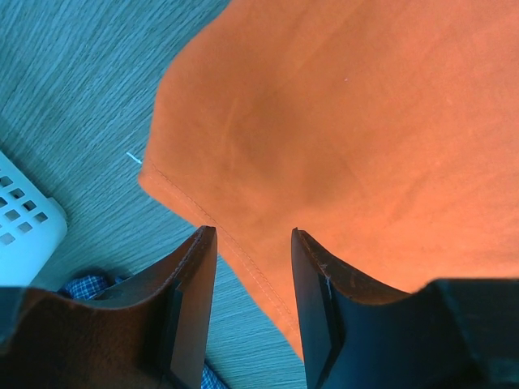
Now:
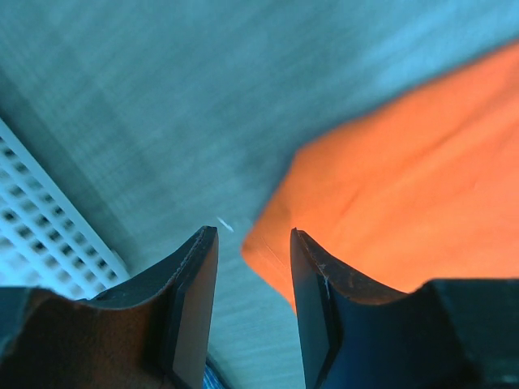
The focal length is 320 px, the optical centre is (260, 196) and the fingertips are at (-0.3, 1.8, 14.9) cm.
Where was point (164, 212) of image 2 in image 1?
[81, 151]
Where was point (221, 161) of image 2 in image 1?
[114, 90]
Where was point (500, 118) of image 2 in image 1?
out of view
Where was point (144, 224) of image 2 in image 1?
[69, 167]
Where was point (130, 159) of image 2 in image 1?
[40, 100]
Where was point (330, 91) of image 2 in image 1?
out of view
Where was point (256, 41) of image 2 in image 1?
out of view
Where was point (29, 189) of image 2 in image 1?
out of view
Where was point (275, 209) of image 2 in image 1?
[161, 128]
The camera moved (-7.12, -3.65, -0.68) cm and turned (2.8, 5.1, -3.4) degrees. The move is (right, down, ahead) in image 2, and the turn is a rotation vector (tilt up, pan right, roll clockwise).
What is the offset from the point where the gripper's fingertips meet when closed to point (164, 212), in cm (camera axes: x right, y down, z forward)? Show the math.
In image 1: (81, 151)
Lens distortion: small
With the camera's turn undone = (81, 151) rotated by (-2.8, -5.1, 3.4) degrees = (46, 153)
Parallax in x = 46 - 164 = -118 px
Pixels from centre = 46 - 260 = -214 px
Depth = (focal length * move right - pixels from centre * move ahead) / parallax = (320 * (-7.12) - (-214) * (-0.68)) / (-118) = (-2278.4 - 145.52) / (-118) = -2423.92 / (-118) = 20.5 cm
Right of the camera = (x - centre x) * depth / focal length = (164 - 260) * 20.5 / 320 = -6.2 cm
Down from the camera = (y - centre y) * depth / focal length = (212 - 196) * 20.5 / 320 = 1.0 cm
Offset = (right, down, depth) - fingertips = (-6.2, 1.0, 20.5) - (-0.3, 1.8, 14.9) = (-5.9, -0.8, 5.6) cm
Between the fingers? no
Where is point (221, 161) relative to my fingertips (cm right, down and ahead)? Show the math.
In image 1: (114, 90)
Lens distortion: small
With the camera's turn undone = (114, 90) rotated by (-2.8, -5.1, 3.4) degrees = (87, 93)
Parallax in x = 87 - 221 = -134 px
Pixels from centre = 87 - 260 = -173 px
Depth = (focal length * move right - pixels from centre * move ahead) / parallax = (320 * (-7.12) - (-173) * (-0.68)) / (-134) = (-2278.4 - 117.64) / (-134) = -2396.04 / (-134) = 17.9 cm
Right of the camera = (x - centre x) * depth / focal length = (221 - 260) * 17.9 / 320 = -2.2 cm
Down from the camera = (y - centre y) * depth / focal length = (161 - 196) * 17.9 / 320 = -2.0 cm
Offset = (right, down, depth) - fingertips = (-2.2, -2.0, 17.9) - (-0.3, 1.8, 14.9) = (-1.9, -3.8, 3.0) cm
Between the fingers? no
